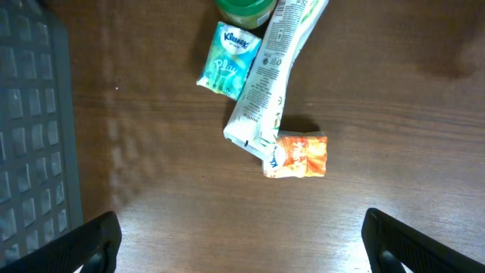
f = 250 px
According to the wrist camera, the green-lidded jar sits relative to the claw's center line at 8 cm up.
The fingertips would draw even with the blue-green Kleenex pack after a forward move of 21 cm.
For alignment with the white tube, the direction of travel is right.
